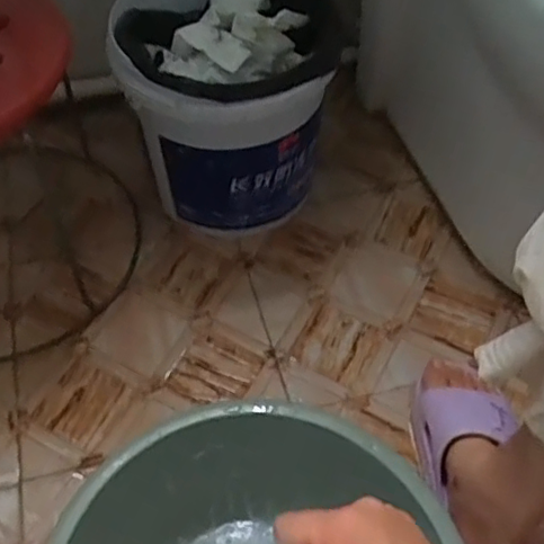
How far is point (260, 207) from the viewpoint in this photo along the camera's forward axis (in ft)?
2.733

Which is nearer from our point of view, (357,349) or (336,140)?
(357,349)

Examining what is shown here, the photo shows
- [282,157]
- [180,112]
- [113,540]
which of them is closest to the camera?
[113,540]

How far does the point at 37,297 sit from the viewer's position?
82.3 centimetres

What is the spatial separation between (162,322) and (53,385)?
14.7cm

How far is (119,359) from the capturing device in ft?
2.534

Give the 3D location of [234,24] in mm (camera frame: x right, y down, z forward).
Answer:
(-41, -272, 721)

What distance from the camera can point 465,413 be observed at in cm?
67.5

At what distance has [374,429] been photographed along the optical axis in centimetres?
73.2

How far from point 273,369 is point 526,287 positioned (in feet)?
1.244

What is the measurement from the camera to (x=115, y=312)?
31.76 inches

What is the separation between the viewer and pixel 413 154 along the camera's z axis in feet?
3.386

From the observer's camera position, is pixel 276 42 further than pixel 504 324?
No

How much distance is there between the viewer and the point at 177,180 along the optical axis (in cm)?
80.1

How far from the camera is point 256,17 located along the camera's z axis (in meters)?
0.728

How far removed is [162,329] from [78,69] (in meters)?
0.406

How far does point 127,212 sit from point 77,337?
211 millimetres

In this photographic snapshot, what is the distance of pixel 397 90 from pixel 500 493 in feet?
1.900

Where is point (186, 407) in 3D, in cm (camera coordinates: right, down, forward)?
(-9.5, 15.0, 73.2)

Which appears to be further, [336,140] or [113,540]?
[336,140]

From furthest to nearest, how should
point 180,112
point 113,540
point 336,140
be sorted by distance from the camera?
point 336,140 → point 180,112 → point 113,540

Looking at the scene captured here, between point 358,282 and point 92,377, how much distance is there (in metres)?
0.342

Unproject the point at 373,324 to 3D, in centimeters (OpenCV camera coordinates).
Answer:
(12.2, 6.4, 80.2)
